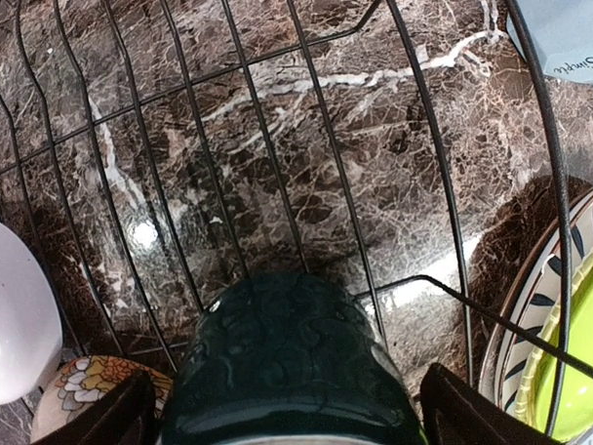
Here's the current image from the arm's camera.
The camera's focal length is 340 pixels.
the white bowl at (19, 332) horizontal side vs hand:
left
